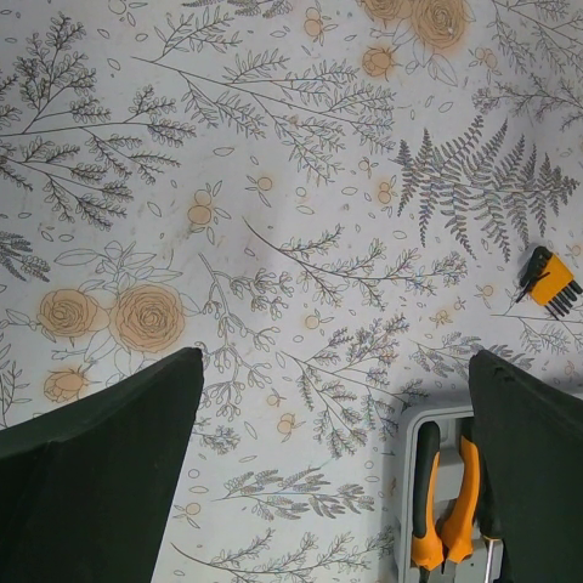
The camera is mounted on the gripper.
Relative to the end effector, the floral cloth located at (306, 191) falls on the left.
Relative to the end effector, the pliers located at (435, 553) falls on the right.
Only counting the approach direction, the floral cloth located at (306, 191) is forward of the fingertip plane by 15.4 cm.
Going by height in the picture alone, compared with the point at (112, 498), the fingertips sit higher.
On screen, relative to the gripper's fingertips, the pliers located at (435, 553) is lower.
